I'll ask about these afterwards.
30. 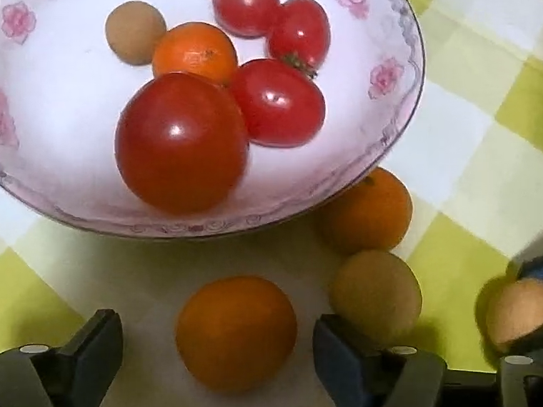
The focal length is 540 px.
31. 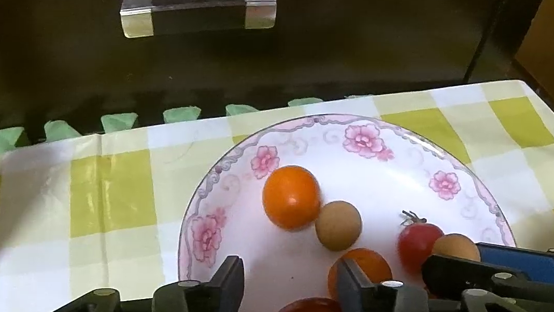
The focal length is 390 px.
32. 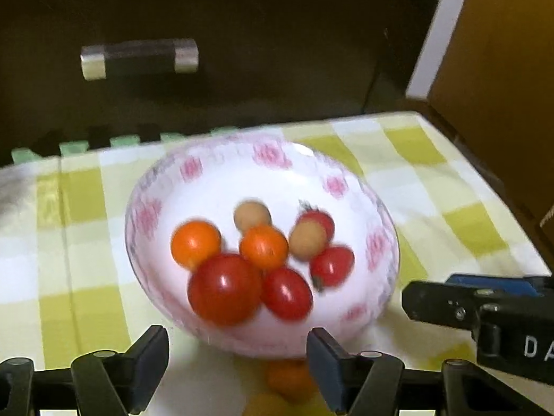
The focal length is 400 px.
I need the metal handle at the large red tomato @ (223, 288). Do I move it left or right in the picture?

right

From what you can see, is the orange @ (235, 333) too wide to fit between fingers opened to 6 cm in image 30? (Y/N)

N

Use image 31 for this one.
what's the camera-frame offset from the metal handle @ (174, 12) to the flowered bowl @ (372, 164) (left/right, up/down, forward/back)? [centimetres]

right 11, down 8, forward 5

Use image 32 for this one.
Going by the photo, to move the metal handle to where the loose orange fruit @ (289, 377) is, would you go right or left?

right

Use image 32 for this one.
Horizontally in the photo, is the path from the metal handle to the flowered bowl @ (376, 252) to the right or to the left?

right

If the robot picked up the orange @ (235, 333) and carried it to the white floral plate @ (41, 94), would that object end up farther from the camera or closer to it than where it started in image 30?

farther

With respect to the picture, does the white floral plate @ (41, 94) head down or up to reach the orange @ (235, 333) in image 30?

down

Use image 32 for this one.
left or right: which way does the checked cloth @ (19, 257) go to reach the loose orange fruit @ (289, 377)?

right

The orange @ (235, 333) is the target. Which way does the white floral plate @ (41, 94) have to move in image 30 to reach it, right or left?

right

